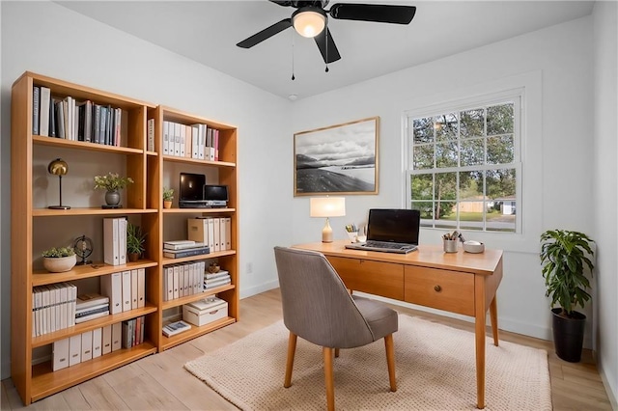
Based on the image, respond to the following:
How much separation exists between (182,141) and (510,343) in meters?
3.24

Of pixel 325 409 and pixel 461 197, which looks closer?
pixel 325 409

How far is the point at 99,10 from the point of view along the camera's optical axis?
7.32ft

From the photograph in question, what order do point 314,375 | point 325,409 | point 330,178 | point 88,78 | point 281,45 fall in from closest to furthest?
point 325,409 → point 314,375 → point 88,78 → point 281,45 → point 330,178

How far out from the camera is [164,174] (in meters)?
2.76

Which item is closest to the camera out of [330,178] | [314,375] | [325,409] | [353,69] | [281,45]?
[325,409]

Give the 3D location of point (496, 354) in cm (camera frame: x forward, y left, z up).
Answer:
(219, -140, -111)

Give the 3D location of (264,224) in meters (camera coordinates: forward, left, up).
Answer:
(3.87, 0.59, -0.25)

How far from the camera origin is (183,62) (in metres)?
2.96

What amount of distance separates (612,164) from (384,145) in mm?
1946

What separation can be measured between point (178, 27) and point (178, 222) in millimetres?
1722

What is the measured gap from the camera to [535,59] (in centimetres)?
250

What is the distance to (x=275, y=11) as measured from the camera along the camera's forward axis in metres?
2.24

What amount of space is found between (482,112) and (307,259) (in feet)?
8.14

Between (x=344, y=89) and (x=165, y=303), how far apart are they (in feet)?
10.2

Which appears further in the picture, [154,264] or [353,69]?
[353,69]

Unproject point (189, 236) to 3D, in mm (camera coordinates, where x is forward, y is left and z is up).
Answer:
(2857, 1163, -306)

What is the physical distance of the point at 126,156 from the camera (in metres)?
2.51

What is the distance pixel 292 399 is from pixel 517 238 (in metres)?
2.31

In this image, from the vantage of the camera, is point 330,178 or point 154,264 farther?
point 330,178

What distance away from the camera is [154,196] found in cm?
238

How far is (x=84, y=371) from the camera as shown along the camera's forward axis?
1.92m

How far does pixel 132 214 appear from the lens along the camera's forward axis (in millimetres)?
2559
